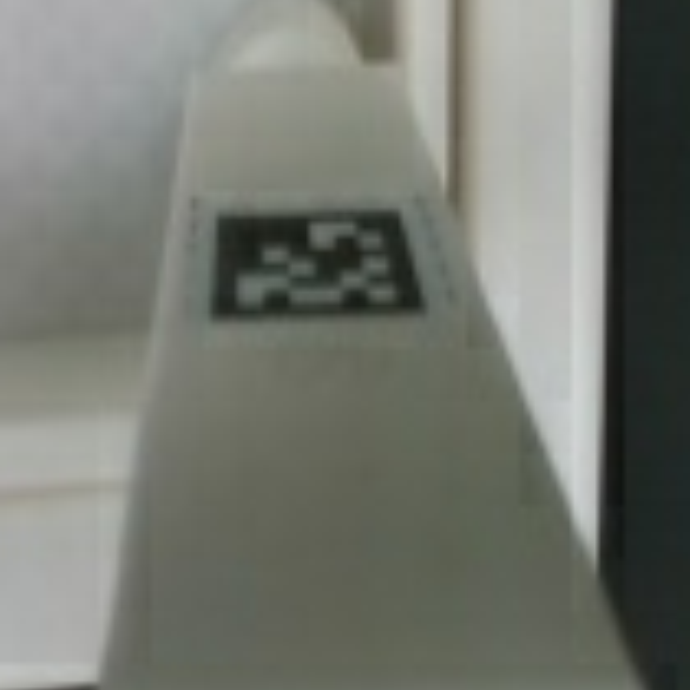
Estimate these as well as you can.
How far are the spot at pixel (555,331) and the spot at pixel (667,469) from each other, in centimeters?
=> The distance is about 5.0 cm.
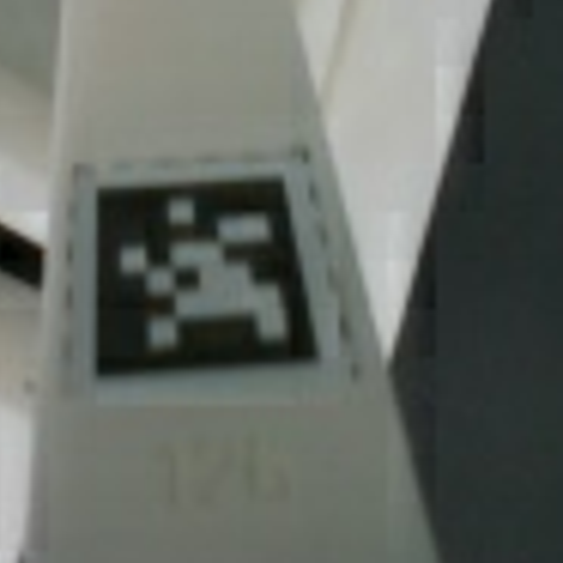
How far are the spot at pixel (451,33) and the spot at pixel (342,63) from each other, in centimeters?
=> The distance is about 1.8 cm.
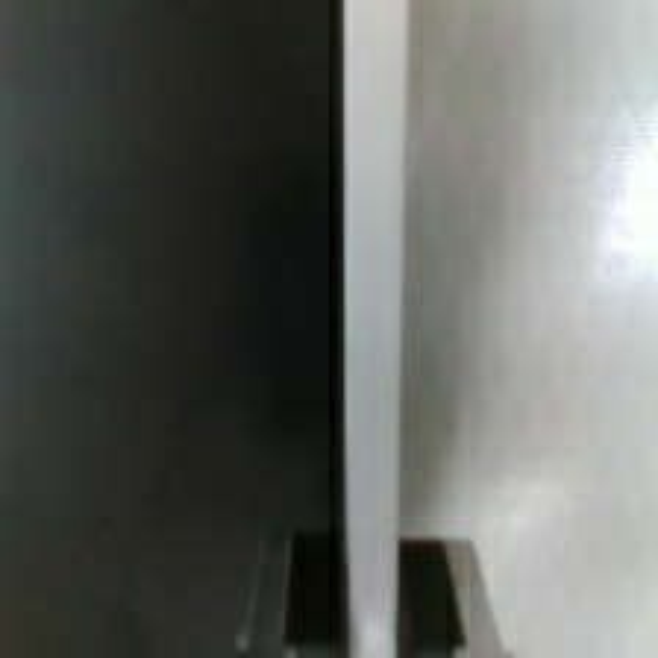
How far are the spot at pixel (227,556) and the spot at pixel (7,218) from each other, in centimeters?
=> The distance is about 6.1 cm.
